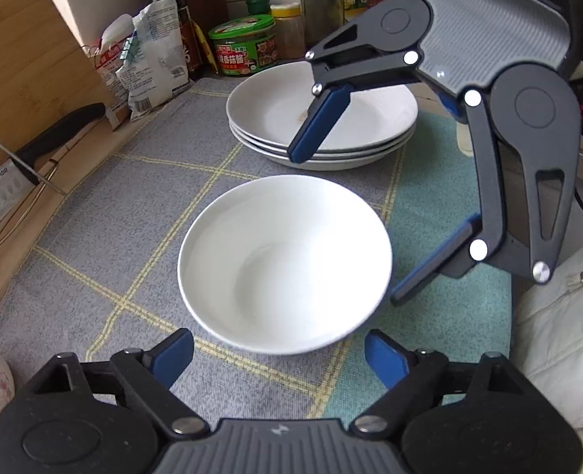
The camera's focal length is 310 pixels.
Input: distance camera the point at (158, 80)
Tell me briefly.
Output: Measured from the camera, the point at (158, 80) is 14.4 inches away.
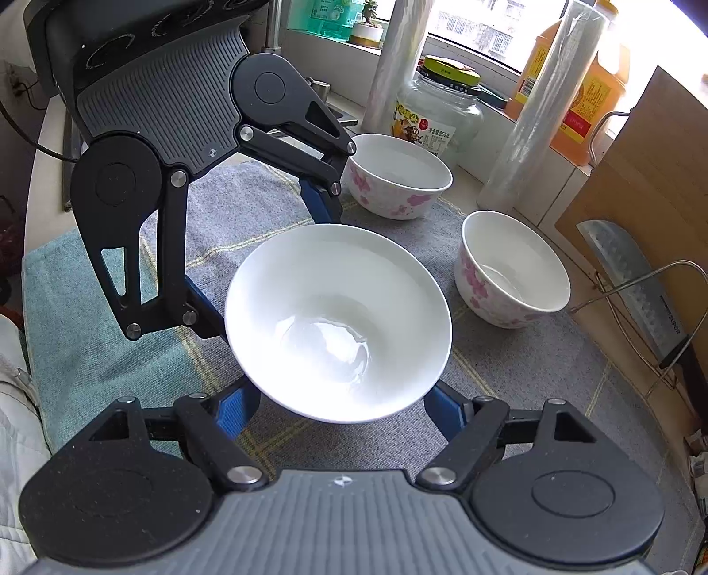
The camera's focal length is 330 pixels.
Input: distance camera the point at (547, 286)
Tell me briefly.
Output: Measured from the camera, the point at (547, 286) is 9.8 inches away.
